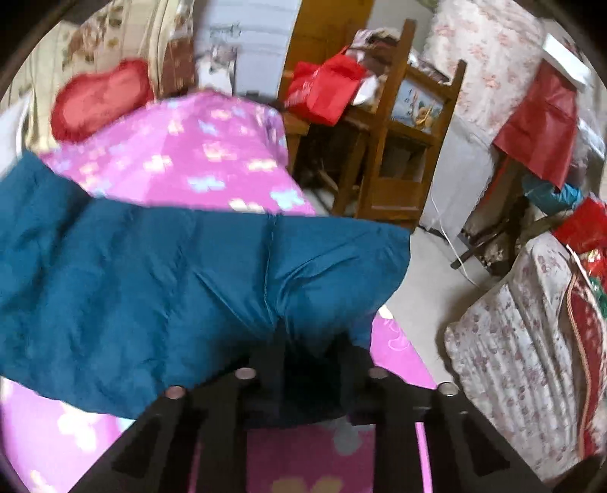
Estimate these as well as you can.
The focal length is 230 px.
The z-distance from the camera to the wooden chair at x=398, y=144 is 78.3 cm.
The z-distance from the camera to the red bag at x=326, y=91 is 63.6 cm.
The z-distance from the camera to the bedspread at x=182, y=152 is 29.6 cm.
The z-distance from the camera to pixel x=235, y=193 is 24.8 cm.
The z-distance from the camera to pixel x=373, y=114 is 64.3 cm.
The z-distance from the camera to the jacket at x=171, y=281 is 13.0 cm.
